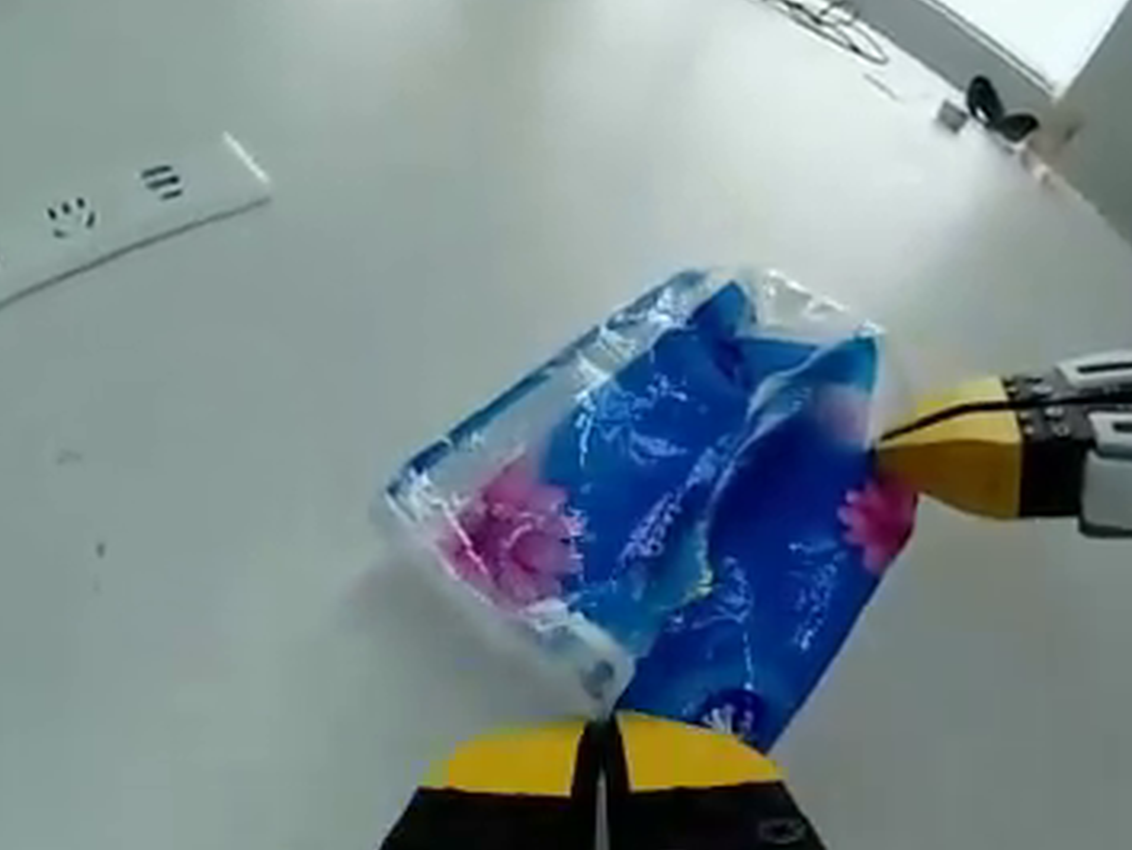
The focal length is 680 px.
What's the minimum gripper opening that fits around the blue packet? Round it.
0.10 metres
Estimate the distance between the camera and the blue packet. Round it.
0.15 metres
